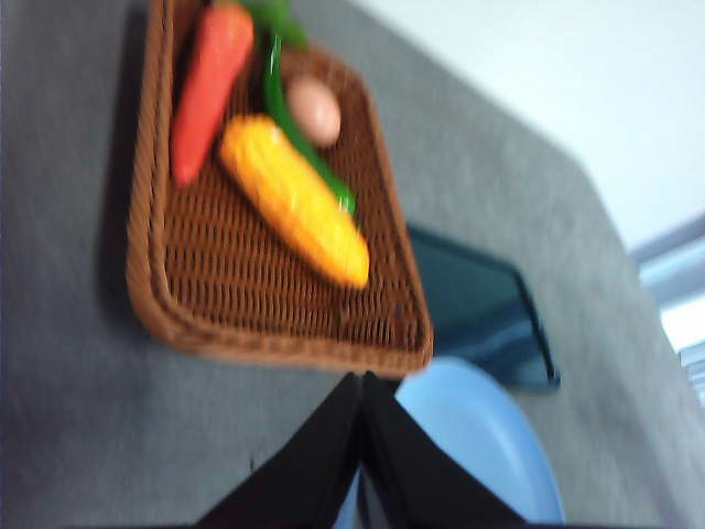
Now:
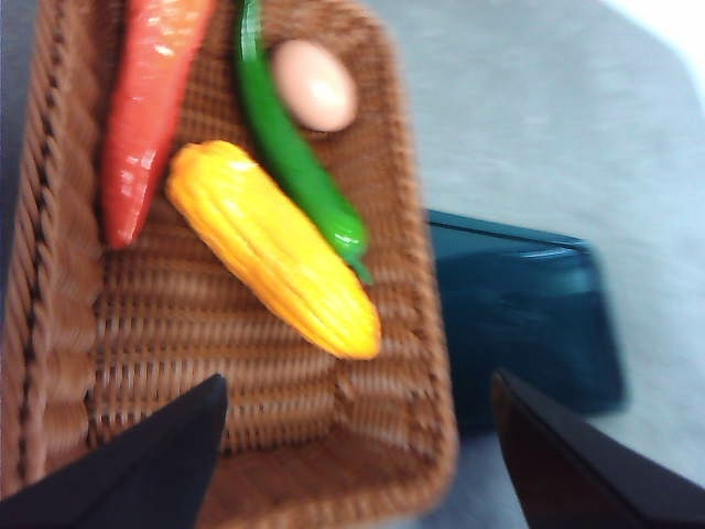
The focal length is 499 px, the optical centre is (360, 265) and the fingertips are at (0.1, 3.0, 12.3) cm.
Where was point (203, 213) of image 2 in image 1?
[247, 162]
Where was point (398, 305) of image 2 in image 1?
[382, 250]
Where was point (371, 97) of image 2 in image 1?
[356, 122]
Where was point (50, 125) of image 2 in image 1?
[158, 97]
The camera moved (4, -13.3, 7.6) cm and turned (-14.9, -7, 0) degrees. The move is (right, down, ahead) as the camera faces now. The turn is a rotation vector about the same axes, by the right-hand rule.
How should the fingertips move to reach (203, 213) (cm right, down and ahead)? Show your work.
Same point in image 1: (247, 162)
Lens distortion: small
Corrected for the turn = (247, 162) rotated by (14.9, 7, 0) degrees = (303, 19)
Shift in y = 19 - 213 = -194 px
Pixels from centre = 19 - 265 = -246 px
Depth = (focal length × move down - pixels from centre × move ahead) / shift = (499 × (-13.3) - (-246) × 7.6) / (-194) = (-6636.7 - (-1869.6)) / (-194) = -4767.1 / (-194) = 24.6 cm
Right of the camera = (x - centre x) × depth / focal length = (203 - 360) × 24.6 / 499 = -7.7 cm
Down from the camera = (y - centre y) × depth / focal length = (213 - 265) × 24.6 / 499 = -2.6 cm
From the fingertips = (right, down, depth) - fingertips = (-7.7, -2.6, 24.6) - (0.1, 3.0, 12.3) = (-7.8, -5.6, 12.3) cm
Between the fingers? no
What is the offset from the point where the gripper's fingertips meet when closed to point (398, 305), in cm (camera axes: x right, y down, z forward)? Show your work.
Same point in image 1: (382, 250)
Lens distortion: small
Corrected for the turn = (382, 250) rotated by (14.9, 7, 0) degrees = (446, 115)
Shift in y = 115 - 305 = -190 px
Pixels from centre = 115 - 265 = -150 px
Depth = (focal length × move down - pixels from centre × move ahead) / shift = (499 × (-13.3) - (-150) × 7.6) / (-190) = (-6636.7 - (-1140)) / (-190) = -5496.7 / (-190) = 28.9 cm
Right of the camera = (x - centre x) × depth / focal length = (398 - 360) × 28.9 / 499 = 2.2 cm
Down from the camera = (y - centre y) × depth / focal length = (305 - 265) × 28.9 / 499 = 2.3 cm
From the fingertips = (right, down, depth) - fingertips = (2.2, 2.3, 28.9) - (0.1, 3.0, 12.3) = (2.1, -0.7, 16.6) cm
Between the fingers? no
